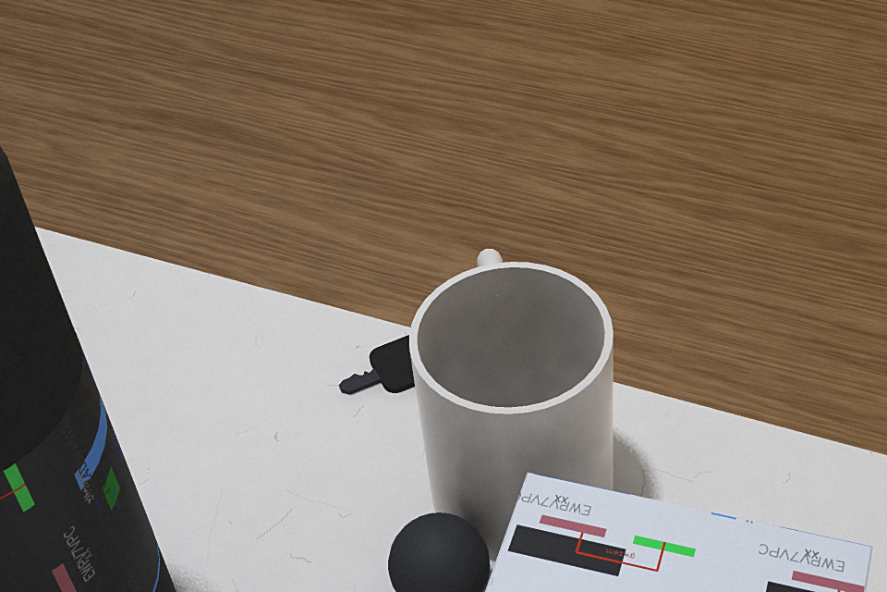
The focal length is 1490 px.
lens-to-key @ (384,369) distance: 67.3 cm
camera-to-mug @ (512,362) distance: 62.2 cm
the ball @ (439,556) z distance from camera: 56.1 cm
